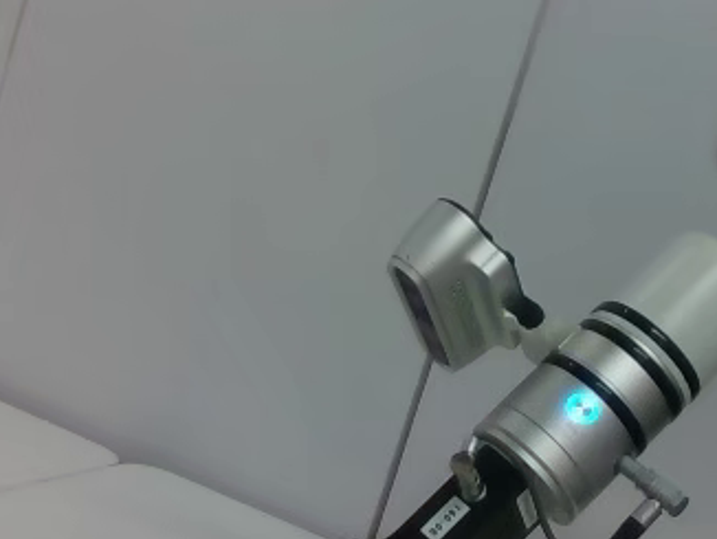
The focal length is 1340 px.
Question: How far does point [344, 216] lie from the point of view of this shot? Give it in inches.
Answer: Around 35 inches.

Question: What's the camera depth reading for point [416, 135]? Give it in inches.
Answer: Around 34 inches.

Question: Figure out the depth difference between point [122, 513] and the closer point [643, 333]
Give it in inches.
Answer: Around 9 inches.

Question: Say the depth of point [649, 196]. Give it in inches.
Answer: Around 32 inches.

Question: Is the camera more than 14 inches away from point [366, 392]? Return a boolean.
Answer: True

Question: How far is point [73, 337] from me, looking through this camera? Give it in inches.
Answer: Around 37 inches.

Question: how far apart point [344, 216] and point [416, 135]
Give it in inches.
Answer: Around 3 inches.

